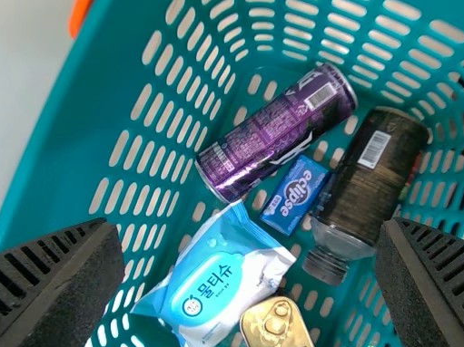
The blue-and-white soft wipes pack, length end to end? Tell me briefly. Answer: I make the blue-and-white soft wipes pack about 0.122 meters.
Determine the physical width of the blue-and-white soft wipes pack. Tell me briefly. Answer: Around 0.080 meters, I'd say.
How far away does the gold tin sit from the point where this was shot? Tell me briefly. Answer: It's 0.322 meters away.
